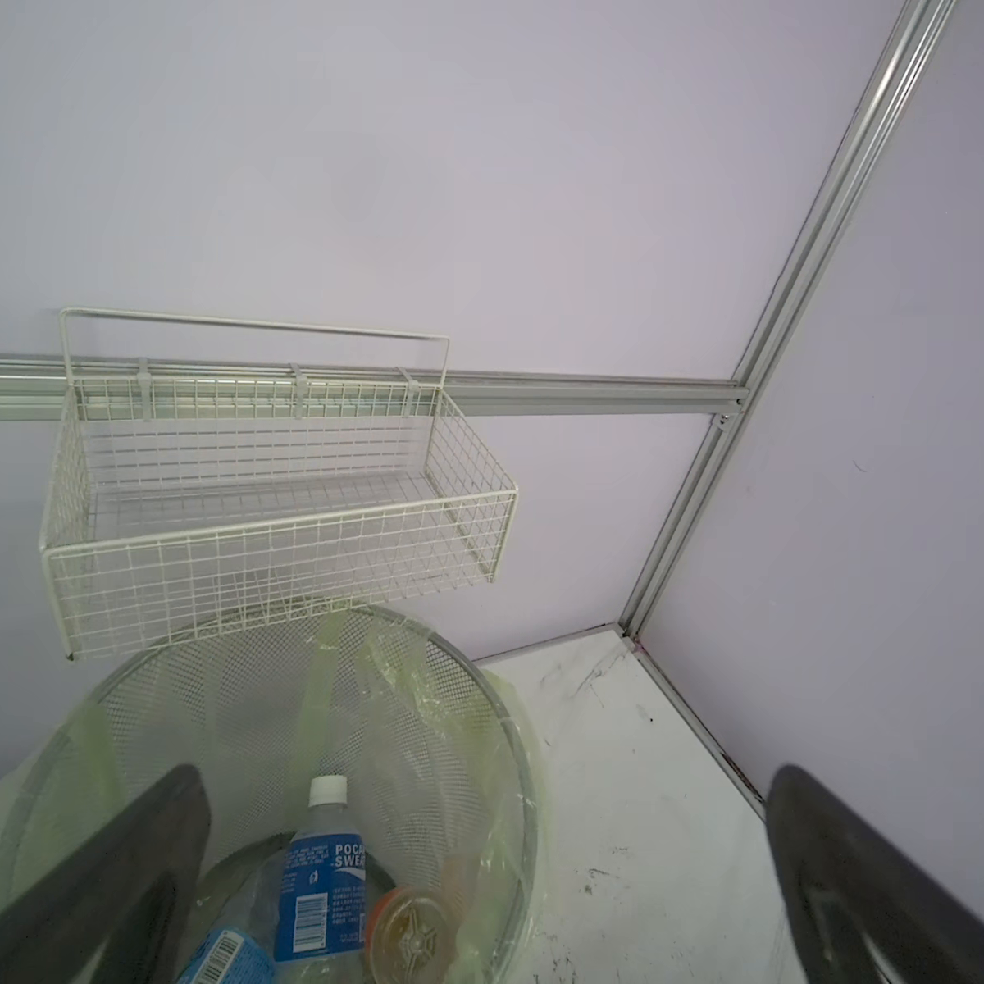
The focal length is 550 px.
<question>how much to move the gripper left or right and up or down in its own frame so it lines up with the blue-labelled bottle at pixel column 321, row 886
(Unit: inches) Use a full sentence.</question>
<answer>The in-plane displacement from the gripper axis to the blue-labelled bottle at pixel column 321, row 886 amounts to 4.9 inches left and 13.6 inches down.</answer>
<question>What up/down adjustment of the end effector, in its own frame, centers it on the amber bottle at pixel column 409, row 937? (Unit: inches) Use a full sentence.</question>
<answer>In the tool frame, the up-or-down offset from the tool line to the amber bottle at pixel column 409, row 937 is 15.2 inches down.</answer>
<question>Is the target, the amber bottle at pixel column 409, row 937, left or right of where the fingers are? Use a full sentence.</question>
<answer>The amber bottle at pixel column 409, row 937 is positioned to the gripper's left.</answer>
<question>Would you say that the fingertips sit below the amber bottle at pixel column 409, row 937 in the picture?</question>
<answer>No.</answer>
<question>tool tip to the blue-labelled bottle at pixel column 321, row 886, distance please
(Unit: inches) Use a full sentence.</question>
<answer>The gap from the gripper tips to the blue-labelled bottle at pixel column 321, row 886 is around 16.1 inches.</answer>
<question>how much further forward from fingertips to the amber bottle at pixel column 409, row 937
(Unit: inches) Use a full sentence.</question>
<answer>The axial distance from the jaws to the amber bottle at pixel column 409, row 937 is 6.7 inches.</answer>
